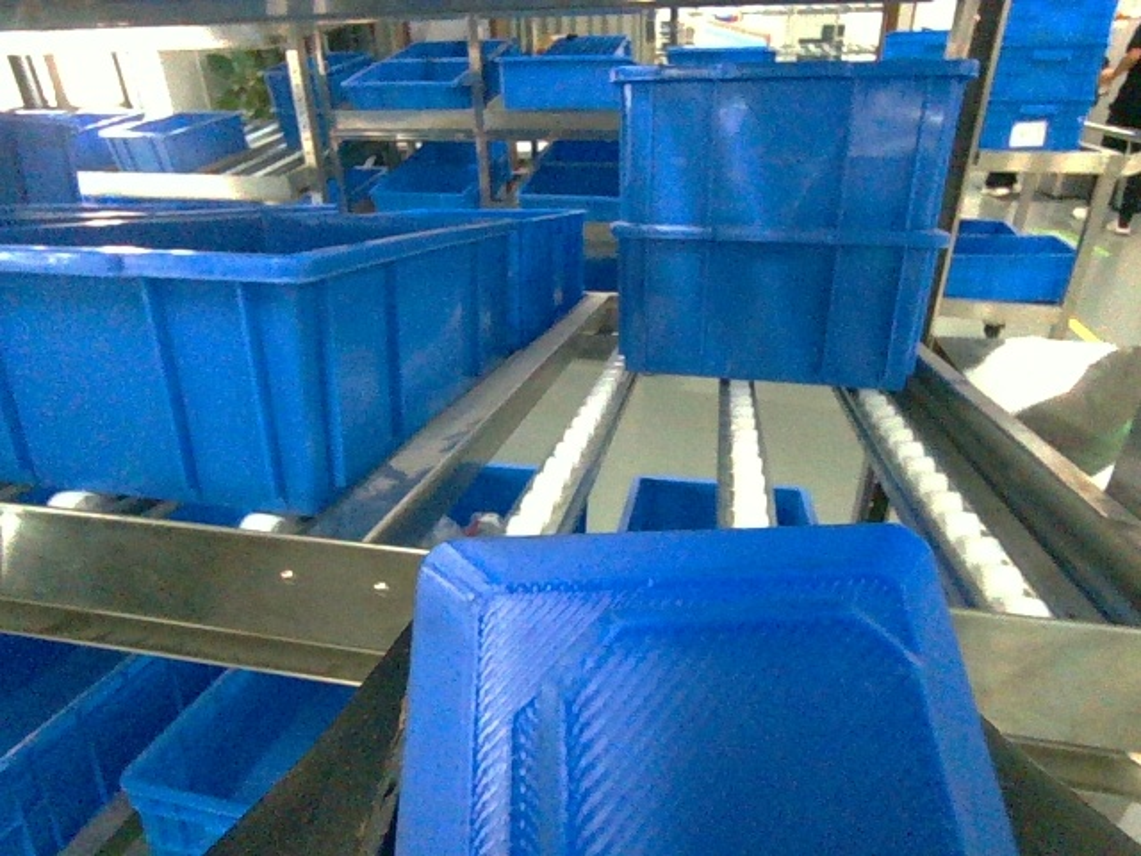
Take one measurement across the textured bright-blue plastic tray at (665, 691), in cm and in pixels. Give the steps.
Physical size ≈ 5.0 cm
Opposite edges: (409, 691), (968, 691)
Apparent size = 968 - 409 = 559 px
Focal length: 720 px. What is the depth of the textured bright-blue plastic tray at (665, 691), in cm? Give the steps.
Distance from the camera = focal length · physical size / apparent size = 720 · 5.0 / 559 = 6.4 cm
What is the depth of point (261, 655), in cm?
45.0
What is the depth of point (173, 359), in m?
0.453
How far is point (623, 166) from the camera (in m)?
0.784
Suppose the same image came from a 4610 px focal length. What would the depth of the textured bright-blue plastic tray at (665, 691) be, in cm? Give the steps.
Distance from the camera = focal length · physical size / apparent size = 4610 · 5.0 / 559 = 41.2 cm
